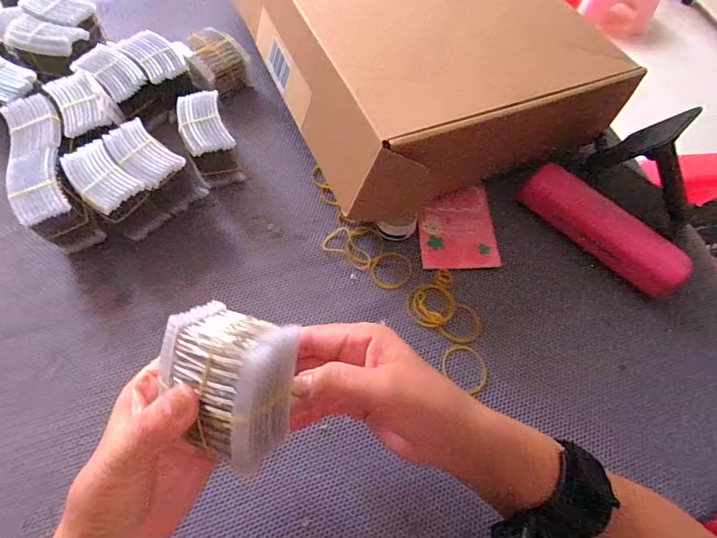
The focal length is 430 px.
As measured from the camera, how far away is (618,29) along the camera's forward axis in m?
1.42

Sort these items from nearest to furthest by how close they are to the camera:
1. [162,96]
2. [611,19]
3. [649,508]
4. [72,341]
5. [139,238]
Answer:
[649,508] → [72,341] → [139,238] → [162,96] → [611,19]

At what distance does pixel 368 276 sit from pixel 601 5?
166.1 centimetres

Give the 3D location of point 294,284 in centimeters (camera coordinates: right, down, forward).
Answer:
(-5.5, 1.3, 36.5)

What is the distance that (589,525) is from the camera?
0.771 feet

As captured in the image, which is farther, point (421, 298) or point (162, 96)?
point (162, 96)

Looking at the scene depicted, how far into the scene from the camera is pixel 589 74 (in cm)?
38.1

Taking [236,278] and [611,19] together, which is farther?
[611,19]

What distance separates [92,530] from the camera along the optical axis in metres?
0.20

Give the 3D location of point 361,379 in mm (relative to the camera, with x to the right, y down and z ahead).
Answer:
(2, 56, 217)

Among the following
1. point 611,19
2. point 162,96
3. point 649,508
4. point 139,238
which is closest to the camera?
point 649,508

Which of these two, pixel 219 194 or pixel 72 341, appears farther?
pixel 219 194

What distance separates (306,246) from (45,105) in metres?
0.25

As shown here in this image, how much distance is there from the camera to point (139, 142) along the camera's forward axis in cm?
35.2

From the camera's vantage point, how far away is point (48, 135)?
352mm

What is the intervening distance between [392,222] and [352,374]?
19.7cm

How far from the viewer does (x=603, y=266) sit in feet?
1.15

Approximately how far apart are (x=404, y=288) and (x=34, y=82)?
0.37 meters

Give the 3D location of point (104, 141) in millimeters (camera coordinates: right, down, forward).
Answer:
(-209, -105, 350)

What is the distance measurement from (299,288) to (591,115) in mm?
308

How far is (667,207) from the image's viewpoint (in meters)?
0.35

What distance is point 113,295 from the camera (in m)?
0.35

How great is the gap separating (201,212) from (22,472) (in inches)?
9.05
